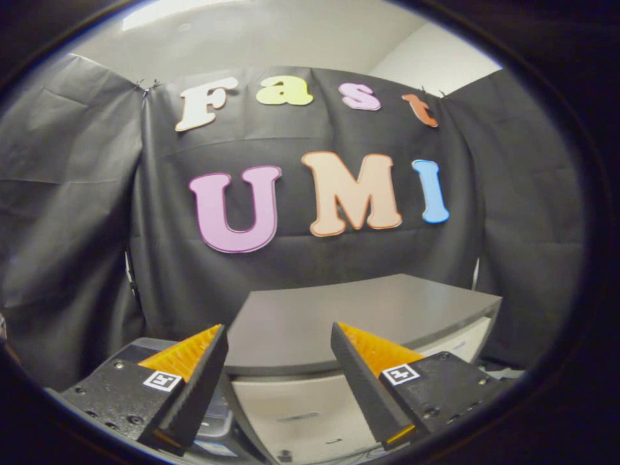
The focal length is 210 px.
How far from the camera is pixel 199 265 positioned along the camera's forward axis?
49.0 cm

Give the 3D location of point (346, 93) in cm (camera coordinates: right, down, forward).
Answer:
(13.3, -49.1, 51.2)

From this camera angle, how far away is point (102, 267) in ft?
1.22

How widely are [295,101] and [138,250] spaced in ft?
2.19

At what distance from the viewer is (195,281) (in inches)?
19.03

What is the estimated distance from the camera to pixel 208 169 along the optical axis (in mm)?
477

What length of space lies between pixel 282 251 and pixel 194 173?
1.085 ft

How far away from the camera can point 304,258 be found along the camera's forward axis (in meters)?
0.51

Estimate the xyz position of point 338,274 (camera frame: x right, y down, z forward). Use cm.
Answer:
(7.2, 11.9, 51.4)

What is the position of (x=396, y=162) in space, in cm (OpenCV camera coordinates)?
(24.7, -22.4, 53.1)

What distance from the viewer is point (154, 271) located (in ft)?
1.55

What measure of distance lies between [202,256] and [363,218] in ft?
1.39

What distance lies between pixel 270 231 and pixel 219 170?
0.730 ft

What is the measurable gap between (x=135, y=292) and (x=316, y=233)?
57.6 centimetres

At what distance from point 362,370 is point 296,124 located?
58.0 centimetres

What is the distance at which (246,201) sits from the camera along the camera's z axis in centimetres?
49.0

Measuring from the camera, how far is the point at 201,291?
0.48 m

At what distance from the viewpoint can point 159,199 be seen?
47.3 cm
